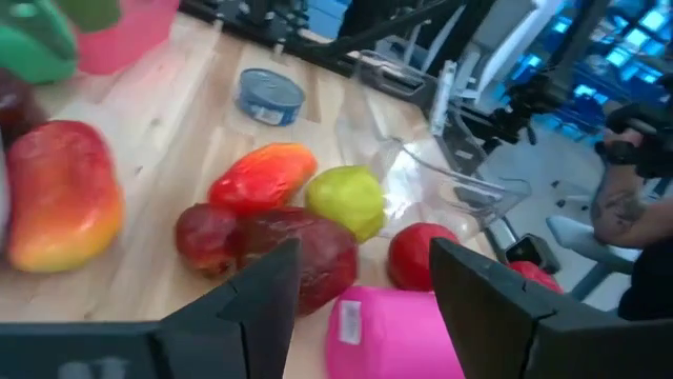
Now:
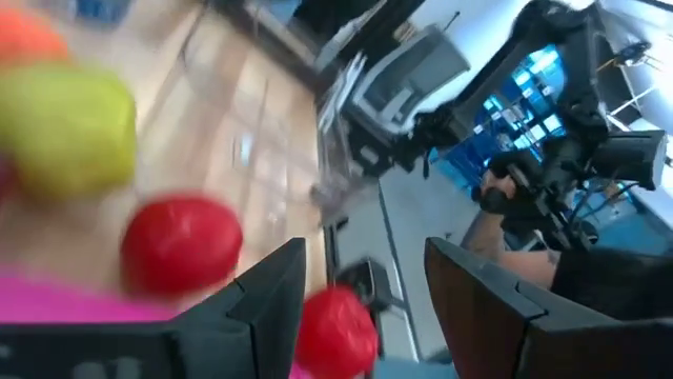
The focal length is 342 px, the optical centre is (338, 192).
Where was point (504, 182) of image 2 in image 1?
[627, 134]
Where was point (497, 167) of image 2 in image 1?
[616, 125]
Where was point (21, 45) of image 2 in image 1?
[304, 166]
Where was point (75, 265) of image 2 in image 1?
[372, 283]
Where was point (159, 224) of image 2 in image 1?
[418, 249]
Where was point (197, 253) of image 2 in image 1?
hidden
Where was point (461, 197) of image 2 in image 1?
[558, 138]
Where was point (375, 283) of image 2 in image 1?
[544, 253]
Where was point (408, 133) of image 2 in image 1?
[504, 107]
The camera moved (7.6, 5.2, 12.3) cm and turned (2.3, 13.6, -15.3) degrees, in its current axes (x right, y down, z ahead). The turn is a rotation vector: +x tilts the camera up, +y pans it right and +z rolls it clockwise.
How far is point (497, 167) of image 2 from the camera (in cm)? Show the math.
Same point in image 1: (616, 125)
Lens distortion: small
Without the rotation = (616, 125) rotated by (-2.3, -13.6, 15.3) degrees = (506, 202)
Disparity in y = 202 - 167 = 35 px
Pixels from centre = 202 - 192 = 10 px
Depth = (focal length * move down - pixels from centre * move ahead) / disparity = (342 * 5.2 - 10 * 12.3) / 35 = (1778.4 - 123) / 35 = 1655.4 / 35 = 47.3 cm
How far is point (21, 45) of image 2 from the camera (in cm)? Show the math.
Same point in image 1: (304, 166)
Lens distortion: small
Without the rotation = (304, 166) rotated by (-2.3, -13.6, 15.3) degrees = (226, 159)
Disparity in x = 226 - 21 = 205 px
Pixels from centre = 226 - 338 = -112 px
Depth = (focal length * move right - pixels from centre * move ahead) / disparity = (342 * 7.6 - (-112) * 12.3) / 205 = (2599.2 - (-1377.6)) / 205 = 3976.8 / 205 = 19.4 cm
